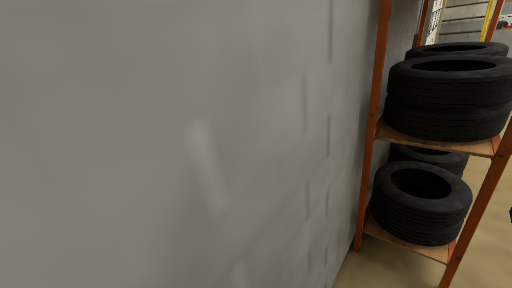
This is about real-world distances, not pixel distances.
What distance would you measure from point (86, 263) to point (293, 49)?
0.59 m

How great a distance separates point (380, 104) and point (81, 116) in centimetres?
185.3

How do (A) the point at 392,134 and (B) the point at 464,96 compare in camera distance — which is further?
(A) the point at 392,134

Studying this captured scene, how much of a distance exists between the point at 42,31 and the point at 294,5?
50.3cm

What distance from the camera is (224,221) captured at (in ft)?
1.61

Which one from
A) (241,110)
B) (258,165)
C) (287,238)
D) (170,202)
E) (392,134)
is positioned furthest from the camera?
(392,134)

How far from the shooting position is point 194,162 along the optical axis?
39.4 centimetres

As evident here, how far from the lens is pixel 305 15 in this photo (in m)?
0.59

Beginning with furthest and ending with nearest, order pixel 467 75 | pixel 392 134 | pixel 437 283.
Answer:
pixel 437 283 → pixel 392 134 → pixel 467 75

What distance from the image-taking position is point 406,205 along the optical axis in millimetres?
1403

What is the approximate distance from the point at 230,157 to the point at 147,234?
20.3 cm

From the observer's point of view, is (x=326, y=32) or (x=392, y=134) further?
(x=392, y=134)

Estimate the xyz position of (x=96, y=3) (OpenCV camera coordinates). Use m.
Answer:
(-0.179, -0.157, 0.244)

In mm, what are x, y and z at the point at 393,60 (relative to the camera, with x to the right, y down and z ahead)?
(1098, -667, 1741)

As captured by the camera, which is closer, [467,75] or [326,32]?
[326,32]

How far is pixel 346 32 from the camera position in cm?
84.4

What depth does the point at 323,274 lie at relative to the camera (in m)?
1.31

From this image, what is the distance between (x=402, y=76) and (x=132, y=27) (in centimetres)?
131.9

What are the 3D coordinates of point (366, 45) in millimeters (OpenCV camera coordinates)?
(550, -490, 1085)

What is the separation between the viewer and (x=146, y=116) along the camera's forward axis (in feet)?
1.02

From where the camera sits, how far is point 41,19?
0.702ft

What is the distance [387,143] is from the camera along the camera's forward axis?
8.038ft

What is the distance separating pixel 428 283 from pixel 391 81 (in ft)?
4.61
